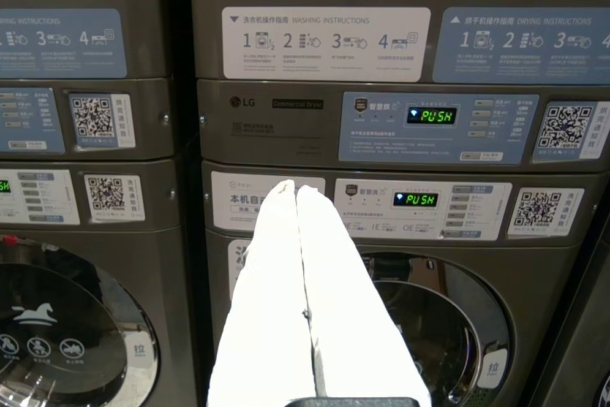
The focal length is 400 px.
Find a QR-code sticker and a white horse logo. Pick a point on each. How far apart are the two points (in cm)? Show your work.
QR-code sticker: pixel (112, 189), depth ≈ 70.1 cm
White horse logo: pixel (33, 316), depth ≈ 85.6 cm
Offset across the image ≈ 34.5 cm
Depth offset = 85.6 - 70.1 = 15.5 cm
Total distance = √(offset across the image² + depth offset²) = √(34.5² + 15.5²) = 37.8 cm
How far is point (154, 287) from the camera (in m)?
0.799
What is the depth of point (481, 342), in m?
0.786
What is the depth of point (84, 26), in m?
0.588
